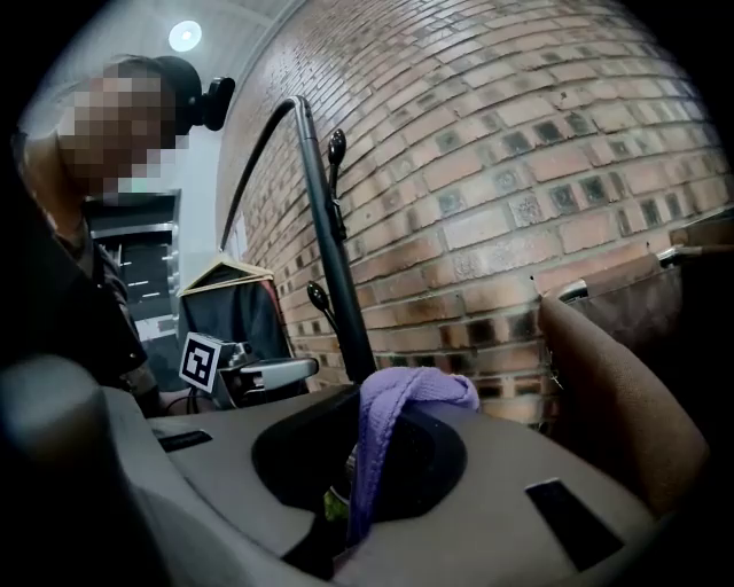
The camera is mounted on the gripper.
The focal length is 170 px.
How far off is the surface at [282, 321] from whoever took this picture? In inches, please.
29

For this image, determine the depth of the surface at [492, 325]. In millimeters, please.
271

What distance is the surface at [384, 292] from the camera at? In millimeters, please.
401

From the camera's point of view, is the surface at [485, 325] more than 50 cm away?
No.

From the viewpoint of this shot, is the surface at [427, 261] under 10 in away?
No.

